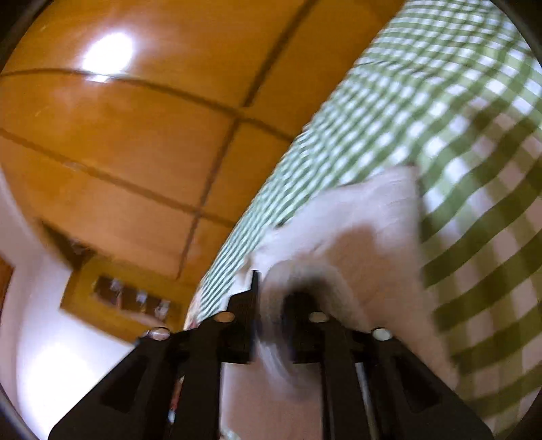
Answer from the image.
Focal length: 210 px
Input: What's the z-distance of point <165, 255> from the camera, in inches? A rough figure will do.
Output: around 39 inches
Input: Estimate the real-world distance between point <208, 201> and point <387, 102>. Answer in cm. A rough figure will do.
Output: around 61 centimetres
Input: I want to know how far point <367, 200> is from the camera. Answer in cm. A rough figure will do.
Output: around 16 centimetres
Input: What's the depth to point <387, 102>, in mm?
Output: around 166 millimetres
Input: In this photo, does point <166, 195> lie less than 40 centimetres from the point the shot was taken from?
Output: no
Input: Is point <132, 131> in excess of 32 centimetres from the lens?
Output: yes
